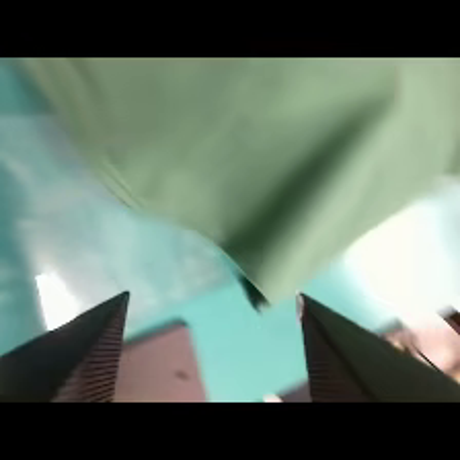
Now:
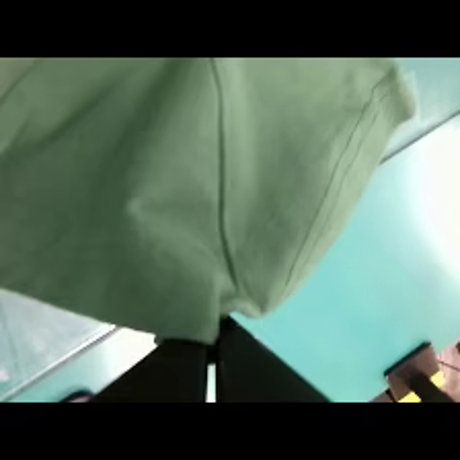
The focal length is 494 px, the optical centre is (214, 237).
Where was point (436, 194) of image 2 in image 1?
[441, 245]
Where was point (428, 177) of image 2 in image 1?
[440, 232]
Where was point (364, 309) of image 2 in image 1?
[368, 321]
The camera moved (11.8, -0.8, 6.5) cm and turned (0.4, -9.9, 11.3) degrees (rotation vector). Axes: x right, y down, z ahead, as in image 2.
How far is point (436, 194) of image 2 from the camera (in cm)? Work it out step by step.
Match in image 1: (441, 245)
Lens distortion: small
Corrected for the turn = (441, 245) rotated by (-0.4, 9.9, -11.3) degrees = (551, 191)
Parallax in x = 551 - 436 = 115 px
Pixels from centre = 551 - 214 = 337 px
Depth = (focal length * move right - pixels from centre * move ahead) / parallax = (494 * 11.8 - 337 * 6.5) / 115 = (5829.2 - 2190.5) / 115 = 3638.7 / 115 = 31.6 cm
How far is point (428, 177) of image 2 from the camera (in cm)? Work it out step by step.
Match in image 1: (440, 232)
Lens distortion: small
Corrected for the turn = (440, 232) rotated by (-0.4, 9.9, -11.3) degrees = (547, 177)
Parallax in x = 547 - 428 = 119 px
Pixels from centre = 547 - 214 = 333 px
Depth = (focal length * move right - pixels from centre * move ahead) / parallax = (494 * 11.8 - 333 * 6.5) / 119 = (5829.2 - 2164.5) / 119 = 3664.7 / 119 = 30.8 cm
